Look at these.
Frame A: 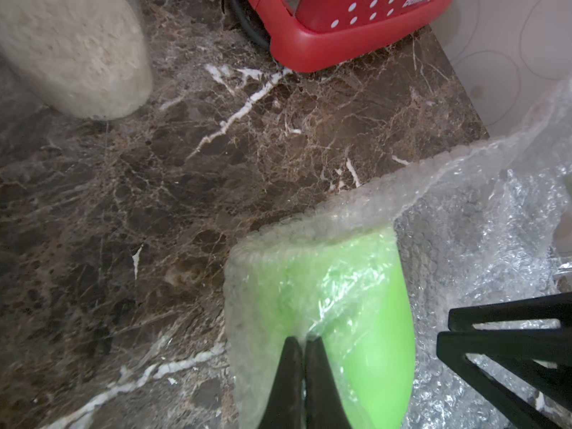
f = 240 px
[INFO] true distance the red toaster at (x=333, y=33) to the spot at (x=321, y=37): 1.2cm
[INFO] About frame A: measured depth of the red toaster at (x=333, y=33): 18.2cm
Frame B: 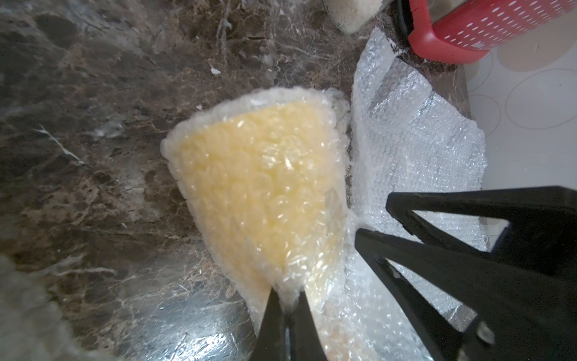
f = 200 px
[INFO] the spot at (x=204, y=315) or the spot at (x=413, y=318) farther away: The spot at (x=204, y=315)
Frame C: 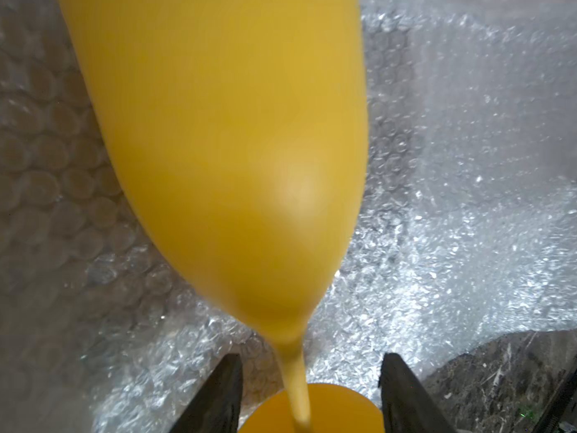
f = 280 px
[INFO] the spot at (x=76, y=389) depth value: 11.5cm
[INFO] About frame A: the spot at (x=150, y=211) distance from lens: 15.4cm
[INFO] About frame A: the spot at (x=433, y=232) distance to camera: 23.1cm
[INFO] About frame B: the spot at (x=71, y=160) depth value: 11.4cm
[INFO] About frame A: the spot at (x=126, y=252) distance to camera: 14.6cm
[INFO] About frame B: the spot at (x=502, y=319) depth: 6.5cm
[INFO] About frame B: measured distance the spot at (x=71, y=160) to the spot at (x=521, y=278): 21.0cm
